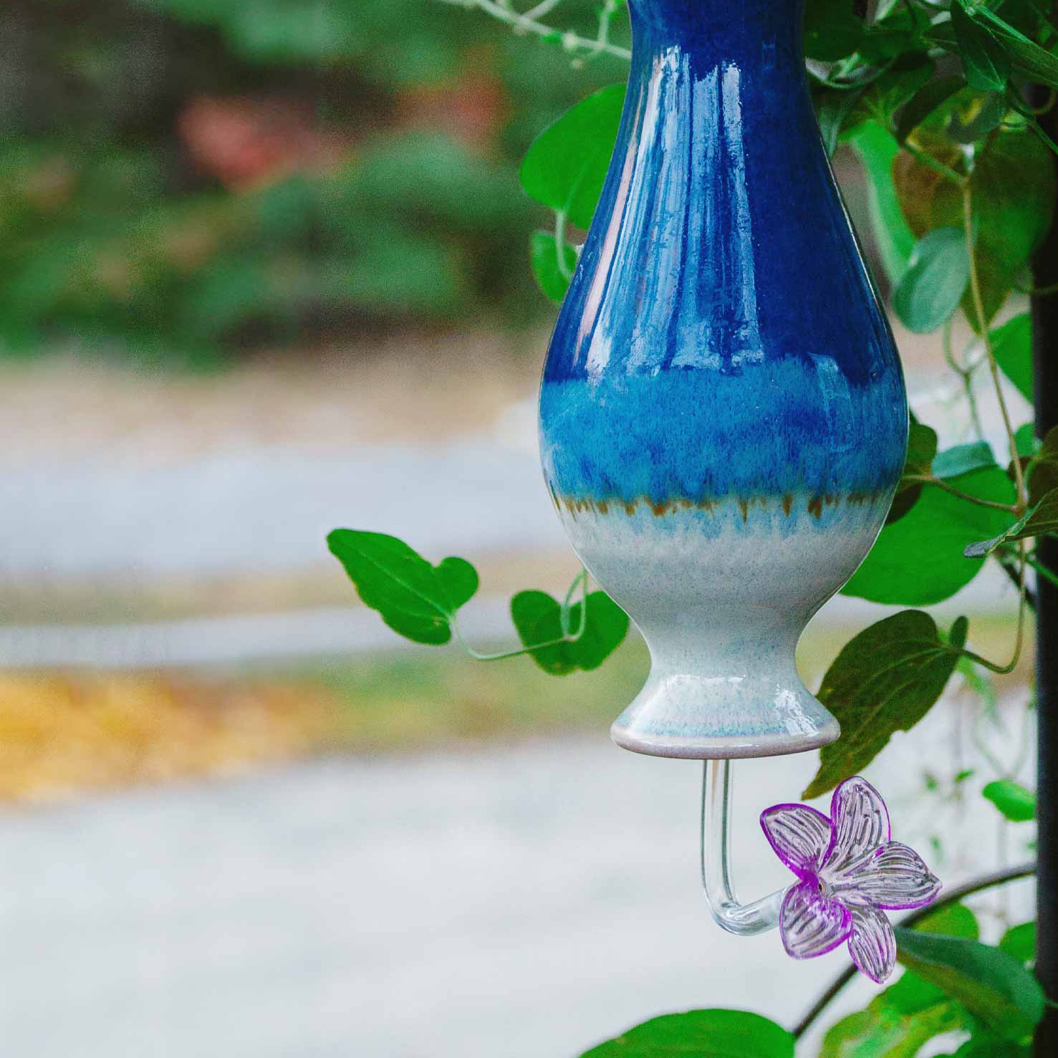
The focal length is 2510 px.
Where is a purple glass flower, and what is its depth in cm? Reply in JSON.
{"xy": [845, 877], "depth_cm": 53.3}
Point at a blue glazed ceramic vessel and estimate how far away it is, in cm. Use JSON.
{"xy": [719, 330], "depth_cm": 50.8}
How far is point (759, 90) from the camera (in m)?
0.528
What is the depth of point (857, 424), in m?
0.517
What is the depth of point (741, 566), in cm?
51.3
